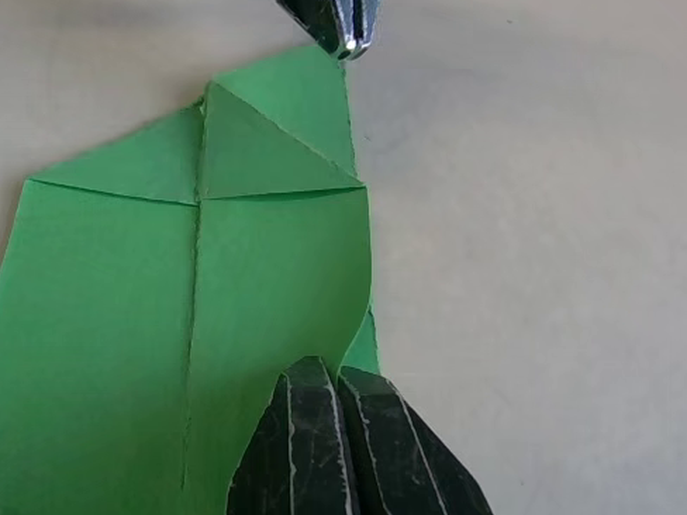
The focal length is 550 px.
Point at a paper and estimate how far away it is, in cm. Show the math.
Position in the image: (190, 256)
Endpoints: (3, 263), (338, 364)
Apparent span = sqrt((338 - 3)**2 + (364 - 263)**2) = 350 px
Physical span ~ 7.2 cm
Depth = focal length * physical span / apparent span = 550 * 7.2 / 350 = 11.3 cm
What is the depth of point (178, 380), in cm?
10.6
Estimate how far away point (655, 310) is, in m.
0.14
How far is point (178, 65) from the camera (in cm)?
14.8
